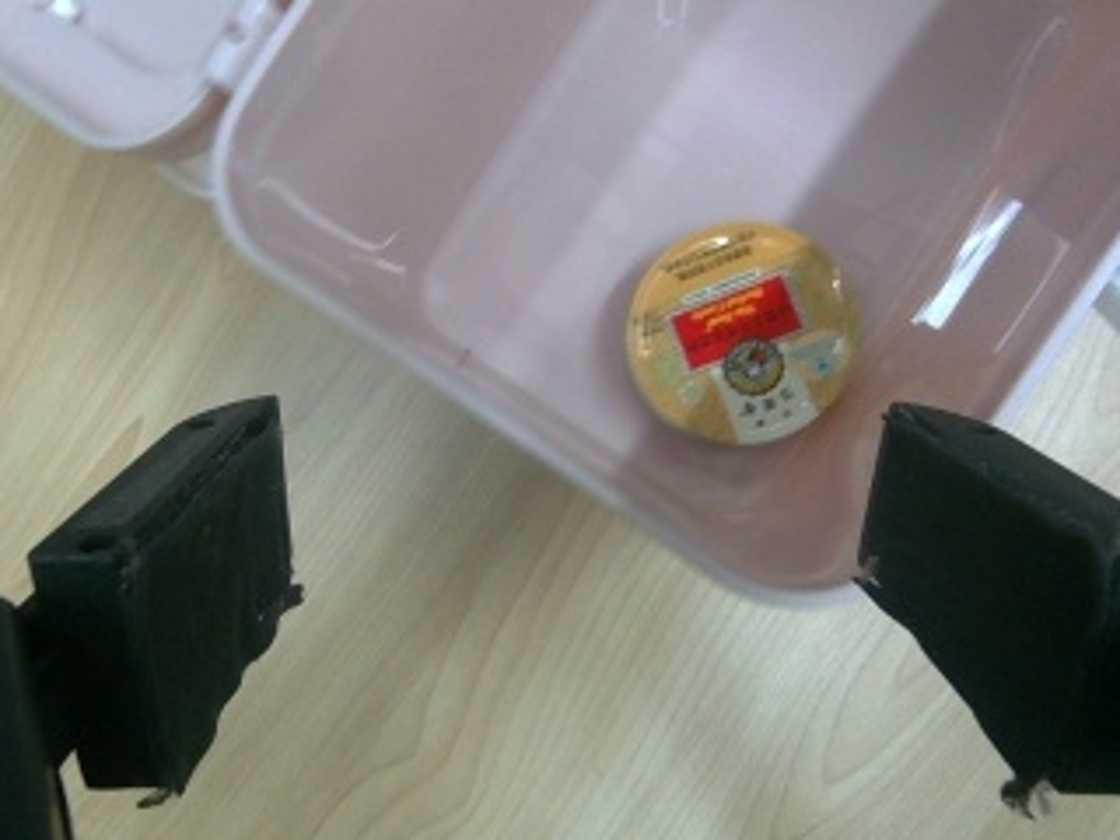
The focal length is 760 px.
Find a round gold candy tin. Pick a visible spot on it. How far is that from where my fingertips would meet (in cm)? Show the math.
Where the fingertips would meet: at (572, 471), depth ≈ 11.4 cm
Round gold candy tin: at (740, 327), depth ≈ 24.4 cm
Forward = object depth − fingertip depth = 24.4 − 11.4 = 13.0 cm
Right of the fingertips ≈ 6.5 cm
Down from the fingertips ≈ -3.8 cm
Straight-line distance = √(forward² + right² + down²) = √(13.0² + 6.5² + (-3.8)²) = 15.0 cm
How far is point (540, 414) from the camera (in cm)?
26.9
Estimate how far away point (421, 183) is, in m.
0.24
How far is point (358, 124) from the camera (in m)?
0.19
